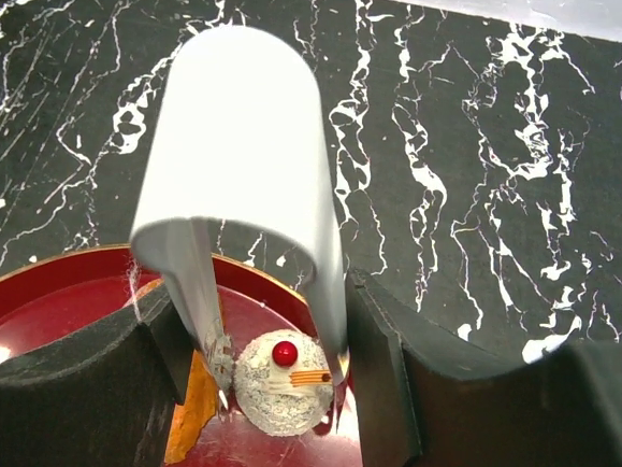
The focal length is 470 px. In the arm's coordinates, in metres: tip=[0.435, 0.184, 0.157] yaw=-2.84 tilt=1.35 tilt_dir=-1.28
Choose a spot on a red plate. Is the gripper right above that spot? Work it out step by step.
Red plate: pixel (42, 301)
Where the gripper would land: (270, 278)
Error right in the image ≈ -0.137 m
Error up in the image ≈ 0.032 m (as if seen from straight overhead; perspective puts the point's pixel below the landing spot)
Image right, in the arm's axes = (cos(yaw), sin(yaw)) = (cos(-2.84), sin(-2.84)) = (-0.955, -0.297)
Image up, in the arm's axes = (-sin(yaw), cos(yaw)) = (0.297, -0.955)
Move = error right × image right + error up × image up = -0.137 × (-0.955, -0.297) + 0.032 × (0.297, -0.955) = (0.140, 0.010) m
New position = tip + move = (0.435, 0.184) + (0.140, 0.010) = (0.575, 0.194) m
Length of the move = √(0.140² + 0.010²) = 0.140 m
Lined up (within 0.02 m)? 0.140 ≥ 0.02, so no
